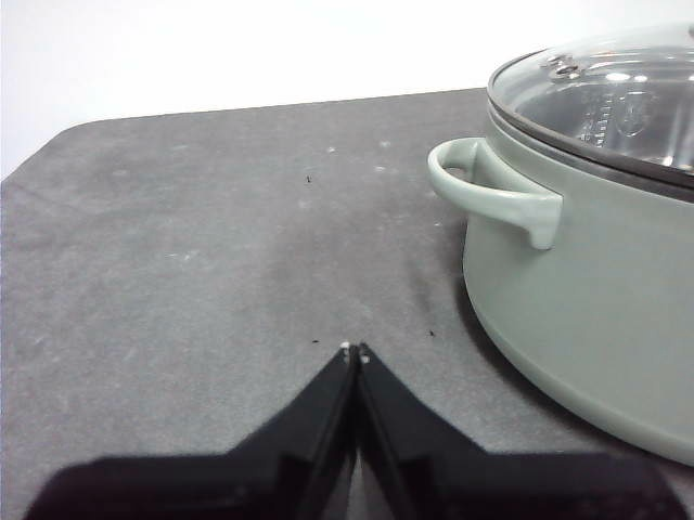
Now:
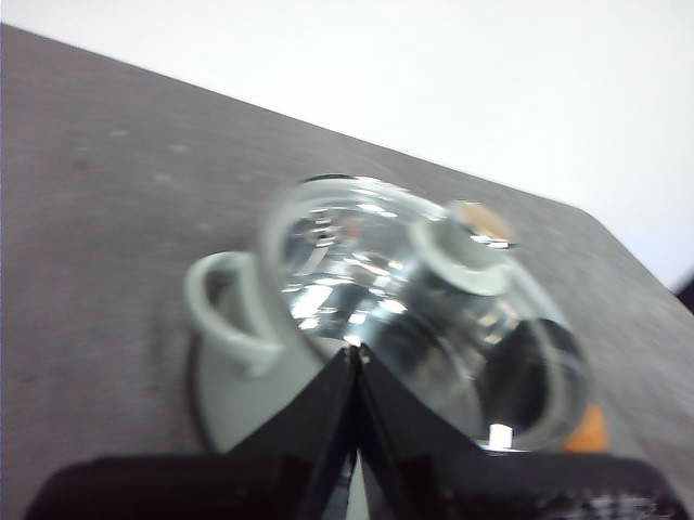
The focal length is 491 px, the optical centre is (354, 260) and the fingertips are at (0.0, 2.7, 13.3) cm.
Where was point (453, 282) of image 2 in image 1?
out of view
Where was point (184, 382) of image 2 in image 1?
[462, 324]
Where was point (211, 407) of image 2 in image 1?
[498, 325]
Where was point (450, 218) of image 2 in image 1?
out of view
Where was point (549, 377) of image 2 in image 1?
out of view
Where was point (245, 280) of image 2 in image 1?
[483, 154]
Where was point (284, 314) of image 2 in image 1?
[544, 150]
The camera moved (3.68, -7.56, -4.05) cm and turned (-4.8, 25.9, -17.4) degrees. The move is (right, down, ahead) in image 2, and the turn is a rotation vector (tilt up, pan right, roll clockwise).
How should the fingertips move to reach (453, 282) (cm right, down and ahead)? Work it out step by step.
In image 1: out of view, so can't triangulate
Estimated depth ≈ 28.5 cm
Right of the camera = (x - centre x) · depth / focal length = (453 - 354) · 28.5 / 491 = 5.7 cm
Down from the camera = (y - centre y) · depth / focal length = (282 - 260) · 28.5 / 491 = 1.3 cm
Offset = (right, down, depth) - fingertips = (5.7, 1.3, 28.5) - (0.0, 2.7, 13.3) = (5.7, -1.4, 15.2) cm
If I closed now, would that point be between the fingertips? no
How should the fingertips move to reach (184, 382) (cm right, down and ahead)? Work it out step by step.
In image 1: (462, 324)
Lens distortion: small
Corrected for the turn = (462, 324) rotated by (4.8, -25.9, 17.4) degrees = (221, 278)
Parallax in y = 278 - 382 = -104 px
Pixels from centre = 278 - 260 = 18 px
Depth = (focal length · move down - pixels from centre · move ahead) / parallax = (491 · (-7.56) - 18 · (-4.05)) / (-104) = (-3711.96 - (-72.9)) / (-104) = -3639.06 / (-104) = 35.0 cm
Right of the camera = (x - centre x) · depth / focal length = (184 - 354) · 35.0 / 491 = -12.1 cm
Down from the camera = (y - centre y) · depth / focal length = (382 - 260) · 35.0 / 491 = 8.7 cm
Offset = (right, down, depth) - fingertips = (-12.1, 8.7, 35.0) - (0.0, 2.7, 13.3) = (-12.1, 6.0, 21.7) cm
If I closed now, would that point be between the fingertips? no
